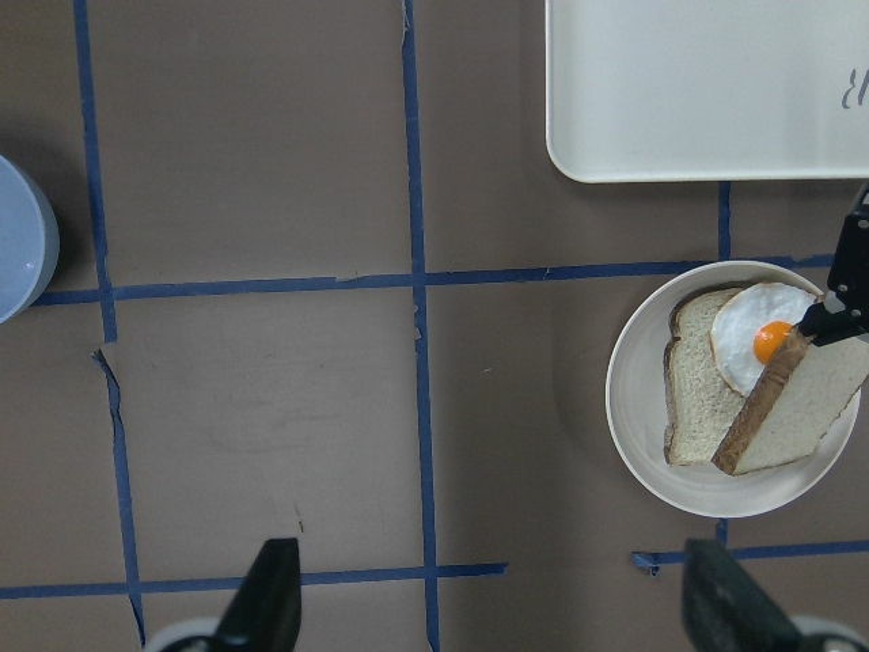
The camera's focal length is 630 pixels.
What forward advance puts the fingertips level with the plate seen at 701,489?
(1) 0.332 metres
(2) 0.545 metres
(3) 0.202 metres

1

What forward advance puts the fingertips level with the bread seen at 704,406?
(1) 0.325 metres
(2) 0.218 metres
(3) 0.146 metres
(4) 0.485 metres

1

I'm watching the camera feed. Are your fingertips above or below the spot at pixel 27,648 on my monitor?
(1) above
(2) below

1

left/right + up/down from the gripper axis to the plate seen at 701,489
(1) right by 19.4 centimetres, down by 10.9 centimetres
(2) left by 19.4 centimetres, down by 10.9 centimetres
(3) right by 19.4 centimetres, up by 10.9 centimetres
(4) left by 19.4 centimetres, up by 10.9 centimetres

1

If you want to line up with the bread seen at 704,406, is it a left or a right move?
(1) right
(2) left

1

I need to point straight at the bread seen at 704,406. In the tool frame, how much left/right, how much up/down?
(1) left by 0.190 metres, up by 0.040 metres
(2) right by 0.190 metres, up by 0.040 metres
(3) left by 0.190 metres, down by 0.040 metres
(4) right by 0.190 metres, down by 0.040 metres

4

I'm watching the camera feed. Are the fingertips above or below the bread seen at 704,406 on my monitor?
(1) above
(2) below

2

